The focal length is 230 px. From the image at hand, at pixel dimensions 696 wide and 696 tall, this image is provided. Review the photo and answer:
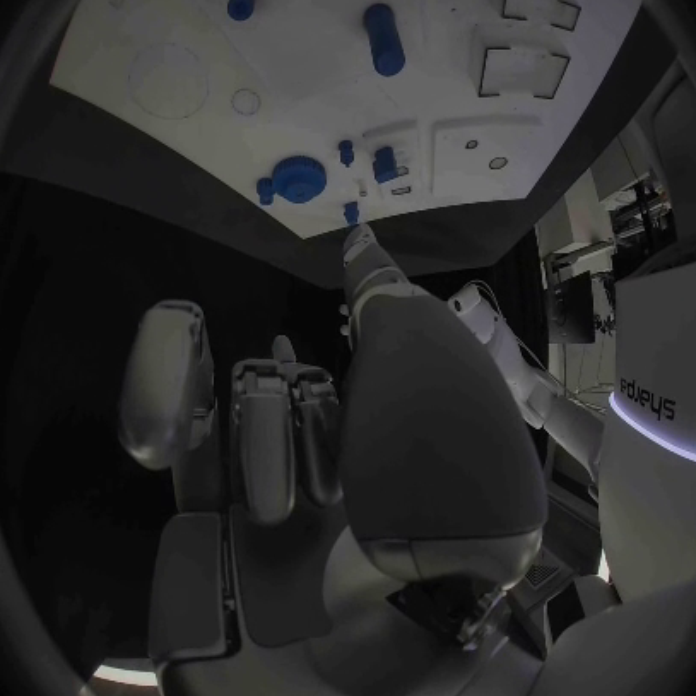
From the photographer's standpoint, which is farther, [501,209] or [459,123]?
[501,209]

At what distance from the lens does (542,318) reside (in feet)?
3.875

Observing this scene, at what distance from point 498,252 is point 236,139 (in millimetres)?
619

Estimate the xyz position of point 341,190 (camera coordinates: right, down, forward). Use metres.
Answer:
(-0.009, -0.163, 0.270)

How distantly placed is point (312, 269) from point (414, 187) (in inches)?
14.14

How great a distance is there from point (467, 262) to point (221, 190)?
622mm

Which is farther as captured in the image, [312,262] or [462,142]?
[312,262]

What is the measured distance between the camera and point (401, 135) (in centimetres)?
17.7

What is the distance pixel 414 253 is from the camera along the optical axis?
1.725ft

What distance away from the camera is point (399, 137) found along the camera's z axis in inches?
7.04

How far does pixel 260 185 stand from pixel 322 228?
5.93 inches

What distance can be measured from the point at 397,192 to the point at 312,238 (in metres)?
0.189

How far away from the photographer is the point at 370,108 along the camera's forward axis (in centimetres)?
15.3

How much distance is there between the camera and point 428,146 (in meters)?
0.193

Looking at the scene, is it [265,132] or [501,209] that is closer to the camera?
[265,132]

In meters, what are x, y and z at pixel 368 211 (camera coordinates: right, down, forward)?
(0.032, -0.168, 0.326)

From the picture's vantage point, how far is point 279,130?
0.540ft

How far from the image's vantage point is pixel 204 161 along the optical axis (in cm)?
17.3

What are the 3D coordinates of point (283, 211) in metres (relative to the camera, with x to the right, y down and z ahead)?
(-0.093, -0.156, 0.296)

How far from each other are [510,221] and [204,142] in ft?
1.613

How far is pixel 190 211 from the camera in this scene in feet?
0.813

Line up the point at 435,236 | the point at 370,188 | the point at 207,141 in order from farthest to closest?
the point at 435,236 > the point at 370,188 > the point at 207,141

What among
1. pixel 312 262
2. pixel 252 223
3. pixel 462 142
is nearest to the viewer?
pixel 462 142
